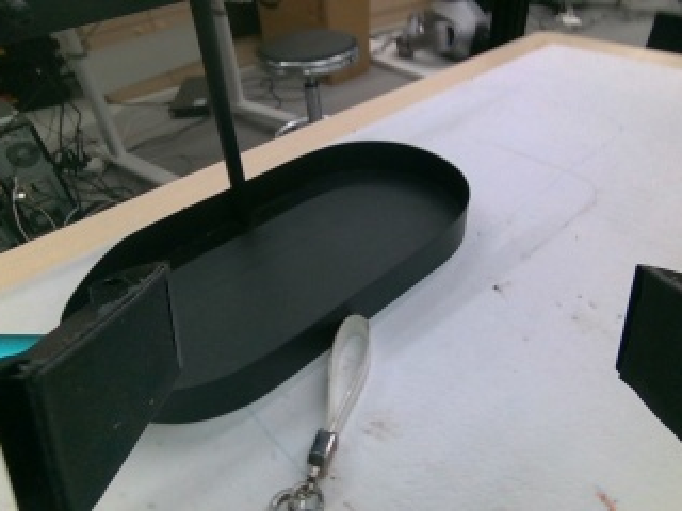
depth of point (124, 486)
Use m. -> 0.222 meters.
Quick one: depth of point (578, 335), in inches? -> 10.6 inches.
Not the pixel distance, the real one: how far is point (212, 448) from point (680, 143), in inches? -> 19.0 inches.
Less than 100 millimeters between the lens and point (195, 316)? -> No.
